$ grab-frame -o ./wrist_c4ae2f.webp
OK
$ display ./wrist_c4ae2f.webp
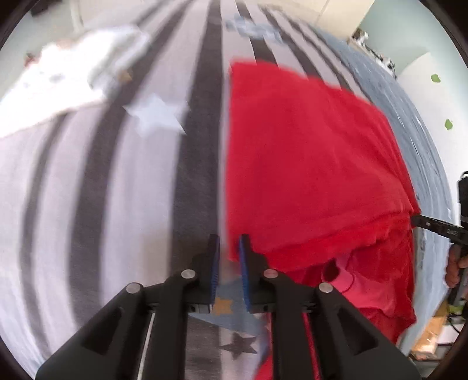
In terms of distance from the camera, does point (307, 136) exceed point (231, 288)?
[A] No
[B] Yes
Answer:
B
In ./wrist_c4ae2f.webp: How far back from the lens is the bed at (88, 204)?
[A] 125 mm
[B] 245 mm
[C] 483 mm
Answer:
A
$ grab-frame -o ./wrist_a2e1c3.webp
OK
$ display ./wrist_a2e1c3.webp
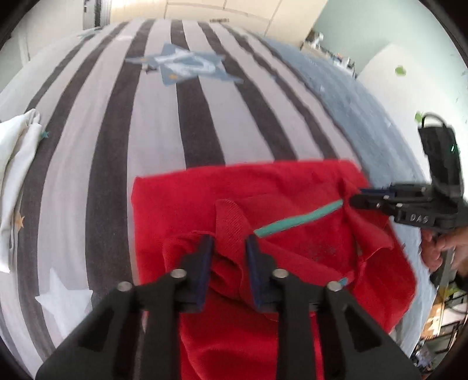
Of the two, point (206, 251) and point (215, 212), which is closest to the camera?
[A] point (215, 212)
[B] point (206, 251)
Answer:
B
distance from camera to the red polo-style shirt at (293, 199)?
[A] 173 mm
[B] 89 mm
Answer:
A
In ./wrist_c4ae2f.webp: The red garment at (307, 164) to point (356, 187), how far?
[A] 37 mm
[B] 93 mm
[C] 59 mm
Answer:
C
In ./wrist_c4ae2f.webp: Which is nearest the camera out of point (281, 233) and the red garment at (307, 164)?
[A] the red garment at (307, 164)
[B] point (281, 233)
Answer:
B
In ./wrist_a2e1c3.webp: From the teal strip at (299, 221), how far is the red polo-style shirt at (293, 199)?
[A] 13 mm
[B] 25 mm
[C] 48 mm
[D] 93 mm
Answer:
B
